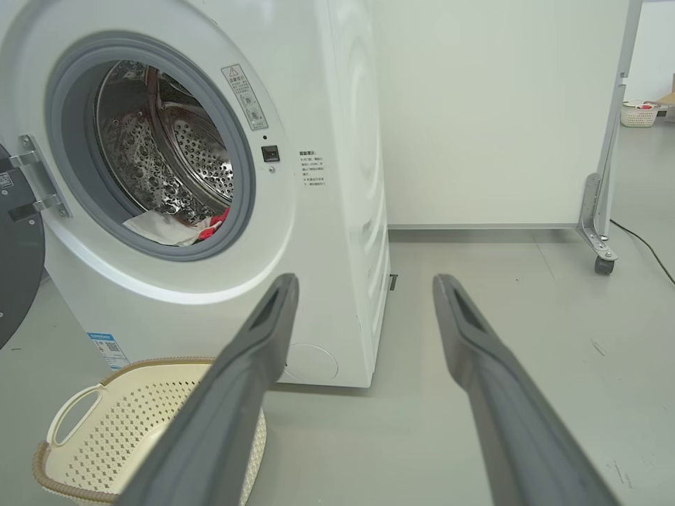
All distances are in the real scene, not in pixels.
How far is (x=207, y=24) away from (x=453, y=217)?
2.532 ft

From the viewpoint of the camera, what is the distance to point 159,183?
60.7 cm

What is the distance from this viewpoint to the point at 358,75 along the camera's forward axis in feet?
1.661

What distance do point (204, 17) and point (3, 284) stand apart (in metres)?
0.409

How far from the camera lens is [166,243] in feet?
1.737

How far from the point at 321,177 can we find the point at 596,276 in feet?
2.382

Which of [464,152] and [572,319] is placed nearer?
[572,319]

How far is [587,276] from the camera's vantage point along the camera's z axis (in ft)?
2.560

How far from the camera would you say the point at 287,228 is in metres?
0.480

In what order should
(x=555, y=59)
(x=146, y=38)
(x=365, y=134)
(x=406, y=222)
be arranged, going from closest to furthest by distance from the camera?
(x=146, y=38), (x=365, y=134), (x=555, y=59), (x=406, y=222)

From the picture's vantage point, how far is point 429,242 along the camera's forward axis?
1.146m

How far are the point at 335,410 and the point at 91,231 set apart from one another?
1.640 ft

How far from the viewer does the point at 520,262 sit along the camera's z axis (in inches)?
35.86

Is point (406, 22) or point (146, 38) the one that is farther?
point (406, 22)

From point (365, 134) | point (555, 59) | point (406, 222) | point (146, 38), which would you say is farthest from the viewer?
point (406, 222)

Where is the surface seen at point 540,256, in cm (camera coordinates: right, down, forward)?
(55.0, 1.0, 91.1)

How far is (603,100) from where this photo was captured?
2.494ft

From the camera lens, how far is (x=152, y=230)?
552mm

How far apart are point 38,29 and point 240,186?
287mm

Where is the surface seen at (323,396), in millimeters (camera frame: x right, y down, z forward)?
(-26, 279, 653)

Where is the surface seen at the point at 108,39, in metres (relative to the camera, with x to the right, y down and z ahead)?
(-0.261, -0.245, 0.415)

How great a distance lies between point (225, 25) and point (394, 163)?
62.0cm

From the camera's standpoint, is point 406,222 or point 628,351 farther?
point 406,222
